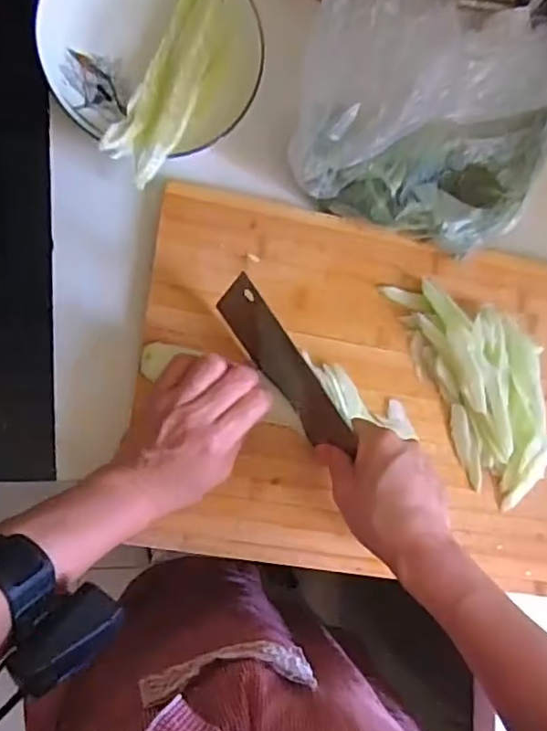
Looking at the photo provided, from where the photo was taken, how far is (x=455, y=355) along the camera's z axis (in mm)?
529

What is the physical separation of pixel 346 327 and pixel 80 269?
231mm

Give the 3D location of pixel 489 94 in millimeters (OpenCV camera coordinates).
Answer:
(170, -205, 522)

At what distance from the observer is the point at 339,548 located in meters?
0.520

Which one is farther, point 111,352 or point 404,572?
point 111,352

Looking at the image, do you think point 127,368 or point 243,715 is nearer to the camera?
point 243,715

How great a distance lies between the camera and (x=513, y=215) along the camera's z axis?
1.868ft

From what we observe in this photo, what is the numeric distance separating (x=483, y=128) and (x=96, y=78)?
32.6 cm

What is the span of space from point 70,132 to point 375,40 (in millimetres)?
253

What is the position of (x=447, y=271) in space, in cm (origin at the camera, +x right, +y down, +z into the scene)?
(15.6, -7.9, 57.2)

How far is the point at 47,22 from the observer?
0.537 meters

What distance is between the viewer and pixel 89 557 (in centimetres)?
41.8

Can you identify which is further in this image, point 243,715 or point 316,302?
point 316,302

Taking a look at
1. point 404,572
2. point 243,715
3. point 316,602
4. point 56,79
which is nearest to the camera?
point 243,715

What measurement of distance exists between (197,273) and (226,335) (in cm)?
5.6

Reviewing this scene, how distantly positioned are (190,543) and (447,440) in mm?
247

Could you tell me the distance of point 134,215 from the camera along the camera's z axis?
0.553 m

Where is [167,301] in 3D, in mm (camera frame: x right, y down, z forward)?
(-88, -49, 531)

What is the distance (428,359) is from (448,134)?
0.184 meters

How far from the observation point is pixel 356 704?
1.377ft

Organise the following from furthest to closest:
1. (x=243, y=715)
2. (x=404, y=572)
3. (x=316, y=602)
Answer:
1. (x=316, y=602)
2. (x=404, y=572)
3. (x=243, y=715)

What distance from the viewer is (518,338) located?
0.539 m

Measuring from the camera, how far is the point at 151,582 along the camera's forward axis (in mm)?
667
